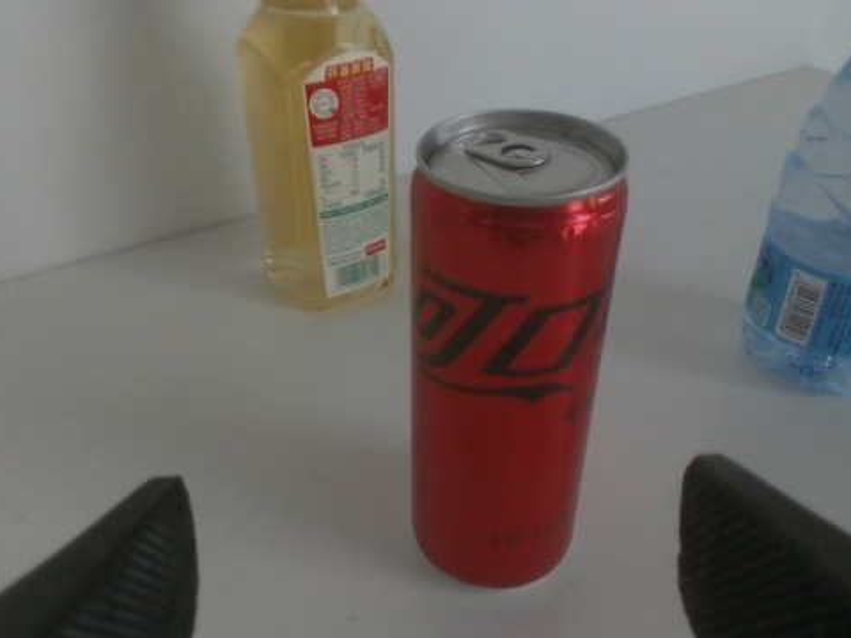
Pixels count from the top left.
**Quick one: depth of the bottle at pixel (312, 46), in inches? Format: JSON**
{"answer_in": 13.1}

**Say the move that gets the fingers lined up with the bottle at pixel (312, 46). Measure in inches. Format: JSON Count left and down as positive.**
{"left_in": 1.8, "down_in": -2.1}

**Does the red can at pixel (520, 188) lie on the left-hand or right-hand side of the gripper? Format: JSON**
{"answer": "right"}

**Quick check: fingertips to the red can at pixel (520, 188), along the approach axis, how far, in inches? Format: JSON**
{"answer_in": 3.3}

